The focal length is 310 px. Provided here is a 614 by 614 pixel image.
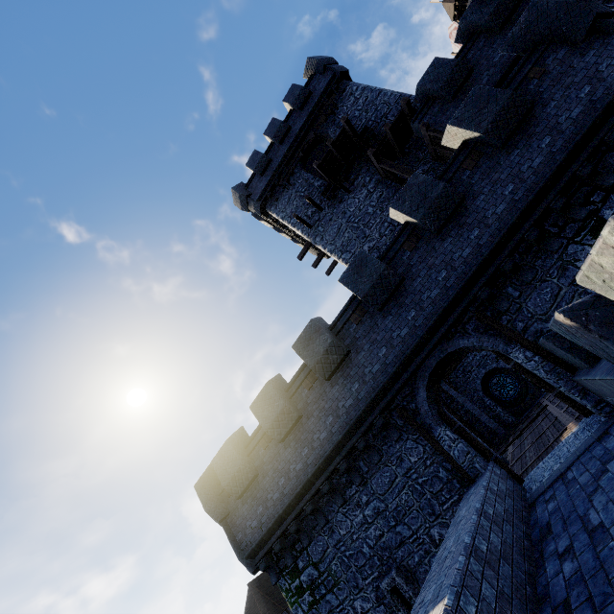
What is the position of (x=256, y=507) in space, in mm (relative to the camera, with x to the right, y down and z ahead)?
(-1885, 7488, 11492)

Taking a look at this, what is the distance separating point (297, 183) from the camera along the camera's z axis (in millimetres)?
20609

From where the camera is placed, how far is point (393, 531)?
920 cm

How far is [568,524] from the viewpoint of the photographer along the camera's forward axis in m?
5.06

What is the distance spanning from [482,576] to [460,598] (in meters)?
0.84

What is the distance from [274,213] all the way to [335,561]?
1895 centimetres

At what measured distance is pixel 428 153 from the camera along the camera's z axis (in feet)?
52.0

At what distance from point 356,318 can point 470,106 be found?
7398mm

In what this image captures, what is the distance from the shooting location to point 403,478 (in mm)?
9344

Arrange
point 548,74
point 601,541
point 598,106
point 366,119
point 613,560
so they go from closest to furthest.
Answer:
point 613,560
point 601,541
point 598,106
point 548,74
point 366,119

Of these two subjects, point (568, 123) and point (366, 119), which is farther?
point (366, 119)

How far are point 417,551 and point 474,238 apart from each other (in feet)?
30.1

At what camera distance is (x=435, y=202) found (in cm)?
947

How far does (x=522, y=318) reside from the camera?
8469mm

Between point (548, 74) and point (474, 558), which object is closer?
point (474, 558)

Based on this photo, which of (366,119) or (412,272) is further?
(366,119)

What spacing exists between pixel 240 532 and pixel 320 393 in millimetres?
6327

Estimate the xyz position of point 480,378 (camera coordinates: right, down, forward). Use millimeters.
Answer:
(13582, 5606, 24078)

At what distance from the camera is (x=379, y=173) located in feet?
54.4

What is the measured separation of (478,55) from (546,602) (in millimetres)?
17565

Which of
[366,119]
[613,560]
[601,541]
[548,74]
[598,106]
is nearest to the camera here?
[613,560]

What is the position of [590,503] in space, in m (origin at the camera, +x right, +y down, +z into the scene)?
(4.63, 3.21, 5.02)

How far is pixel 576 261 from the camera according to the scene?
317 inches
